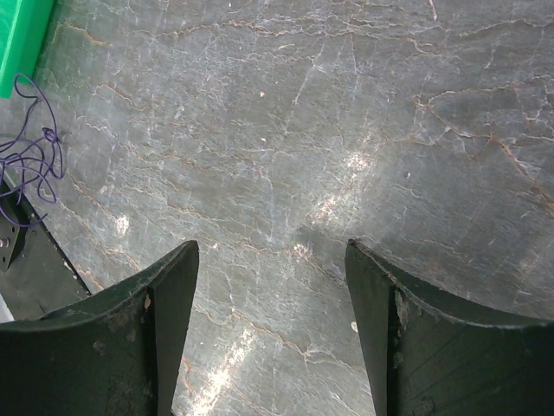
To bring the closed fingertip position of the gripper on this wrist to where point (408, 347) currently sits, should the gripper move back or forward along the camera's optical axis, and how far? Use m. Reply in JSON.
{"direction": "back", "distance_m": 0.068}

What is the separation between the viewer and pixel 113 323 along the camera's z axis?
0.234 ft

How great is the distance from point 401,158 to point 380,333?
0.09m

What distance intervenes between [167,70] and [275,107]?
3.79 inches

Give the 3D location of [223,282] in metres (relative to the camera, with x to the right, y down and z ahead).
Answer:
(-0.032, 0.046, 0.212)

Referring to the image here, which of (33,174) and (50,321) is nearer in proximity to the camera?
(50,321)

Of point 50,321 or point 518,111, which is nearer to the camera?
point 50,321

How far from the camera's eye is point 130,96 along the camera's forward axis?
0.26 meters

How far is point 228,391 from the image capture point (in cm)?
21.2

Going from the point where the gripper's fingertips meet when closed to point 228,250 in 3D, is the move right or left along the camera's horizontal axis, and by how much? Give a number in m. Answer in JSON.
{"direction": "left", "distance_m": 0.027}

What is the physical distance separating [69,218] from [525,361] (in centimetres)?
34.1

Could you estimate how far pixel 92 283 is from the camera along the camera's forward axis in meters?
0.29

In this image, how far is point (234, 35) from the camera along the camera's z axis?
0.20 m

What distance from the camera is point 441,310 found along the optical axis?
0.07 m

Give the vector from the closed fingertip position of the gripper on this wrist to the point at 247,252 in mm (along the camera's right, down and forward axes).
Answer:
(-15, 8, 53)

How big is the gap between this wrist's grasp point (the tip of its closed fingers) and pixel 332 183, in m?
0.05

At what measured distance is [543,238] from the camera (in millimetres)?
128

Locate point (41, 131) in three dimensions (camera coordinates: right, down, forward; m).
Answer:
(-0.230, -0.076, 0.330)

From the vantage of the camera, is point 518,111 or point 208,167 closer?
point 518,111

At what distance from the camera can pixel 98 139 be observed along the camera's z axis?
0.916 feet

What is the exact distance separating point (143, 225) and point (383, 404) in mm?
205

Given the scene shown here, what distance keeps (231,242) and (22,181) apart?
0.29 metres

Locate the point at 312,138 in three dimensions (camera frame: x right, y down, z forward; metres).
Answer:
(0.019, -0.037, 0.178)

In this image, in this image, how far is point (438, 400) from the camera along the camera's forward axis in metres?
0.07

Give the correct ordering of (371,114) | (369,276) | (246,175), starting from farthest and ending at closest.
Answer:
(246,175) > (371,114) > (369,276)

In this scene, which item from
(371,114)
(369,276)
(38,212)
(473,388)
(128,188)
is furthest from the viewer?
(38,212)

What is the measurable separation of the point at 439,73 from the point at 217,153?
129mm
